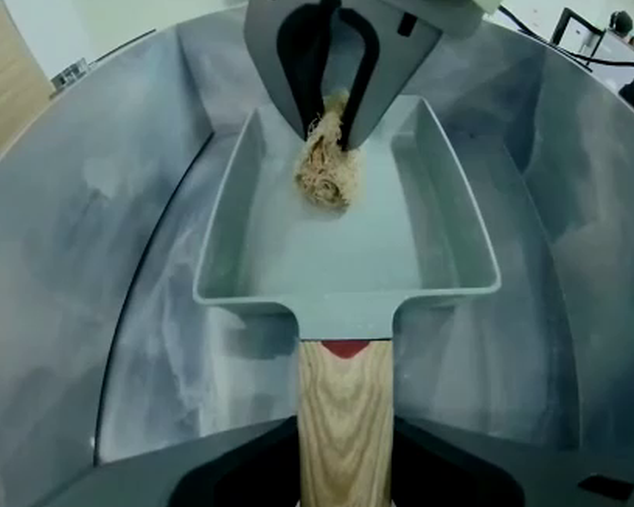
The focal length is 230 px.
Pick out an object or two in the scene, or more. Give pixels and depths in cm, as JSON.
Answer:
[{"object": "scrubber", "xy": [330, 174], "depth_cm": 15.5}, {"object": "pan", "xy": [342, 258], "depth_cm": 15.5}, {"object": "wooden handle", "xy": [345, 470], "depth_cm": 5.9}]

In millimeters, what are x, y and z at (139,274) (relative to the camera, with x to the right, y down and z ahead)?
(-153, 12, 179)

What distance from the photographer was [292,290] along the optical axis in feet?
0.486

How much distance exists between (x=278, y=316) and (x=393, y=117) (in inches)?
8.06

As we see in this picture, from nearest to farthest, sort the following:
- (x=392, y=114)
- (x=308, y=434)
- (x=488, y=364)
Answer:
(x=308, y=434)
(x=488, y=364)
(x=392, y=114)

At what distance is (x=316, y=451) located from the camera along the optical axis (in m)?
0.066

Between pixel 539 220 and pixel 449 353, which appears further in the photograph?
pixel 539 220

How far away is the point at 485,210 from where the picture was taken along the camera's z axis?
0.551 ft

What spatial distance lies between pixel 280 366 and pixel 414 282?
9.7 cm

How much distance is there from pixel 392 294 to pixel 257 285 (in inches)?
3.57

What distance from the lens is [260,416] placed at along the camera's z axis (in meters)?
0.111

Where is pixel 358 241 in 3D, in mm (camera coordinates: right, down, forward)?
(28, -8, 161)

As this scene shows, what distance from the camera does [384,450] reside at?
2.48 inches

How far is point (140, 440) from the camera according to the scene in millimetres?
107

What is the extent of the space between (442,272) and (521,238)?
0.279 feet

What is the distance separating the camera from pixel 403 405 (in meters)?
0.103

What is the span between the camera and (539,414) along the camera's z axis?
8.3cm

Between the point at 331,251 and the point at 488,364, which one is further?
the point at 331,251
